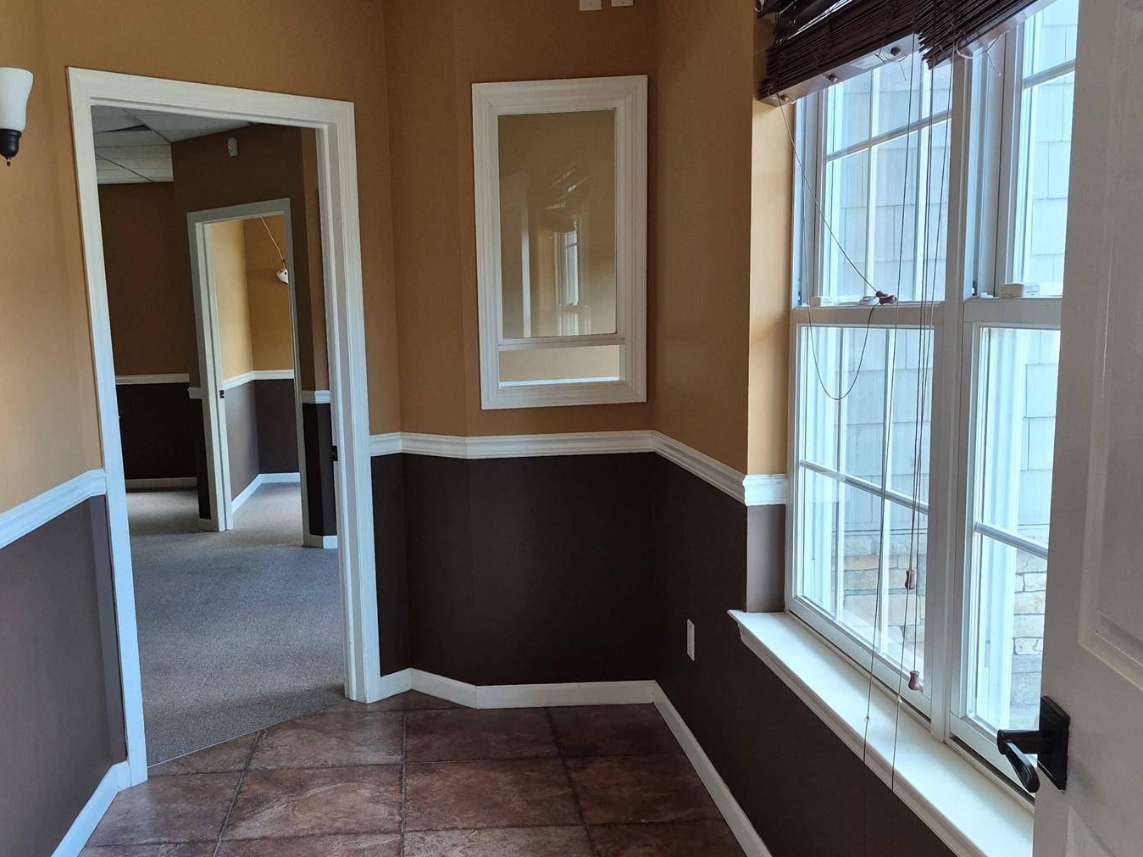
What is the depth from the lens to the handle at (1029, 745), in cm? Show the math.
Edges: (1045, 696), (1030, 795)
Physical size across the line of sight ≈ 10.5 cm
Size in pixels = √((1045 - 1030)² + (795 - 696)²) = 100 px
Focal length ≈ 1150 px
Distance = focal length × physical size / size in pixels = 1150 × 10.5 / 100 = 120.8 cm
